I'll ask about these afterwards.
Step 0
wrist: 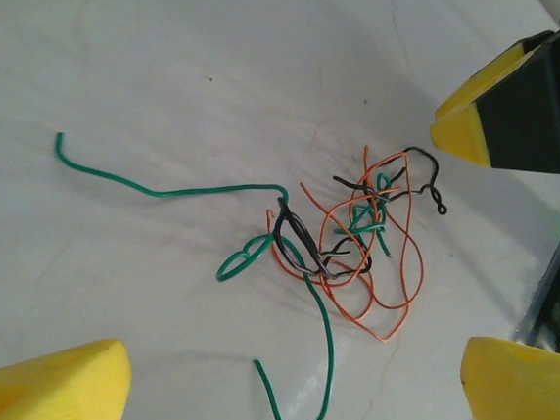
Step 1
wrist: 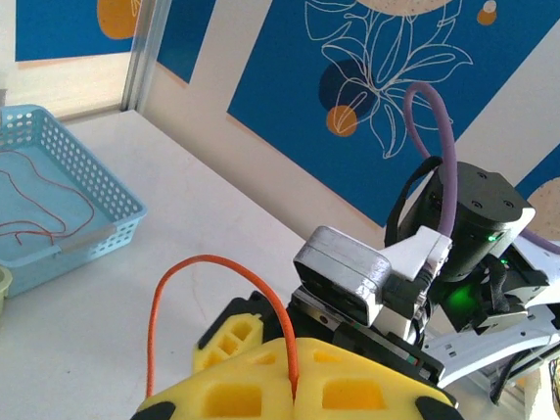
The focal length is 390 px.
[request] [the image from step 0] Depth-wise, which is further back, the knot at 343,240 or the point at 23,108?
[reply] The knot at 343,240.
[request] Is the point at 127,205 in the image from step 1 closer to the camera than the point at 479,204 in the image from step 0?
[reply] No.
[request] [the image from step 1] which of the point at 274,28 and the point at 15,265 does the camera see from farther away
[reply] The point at 274,28.
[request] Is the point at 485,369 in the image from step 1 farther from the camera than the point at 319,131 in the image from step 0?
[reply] Yes.
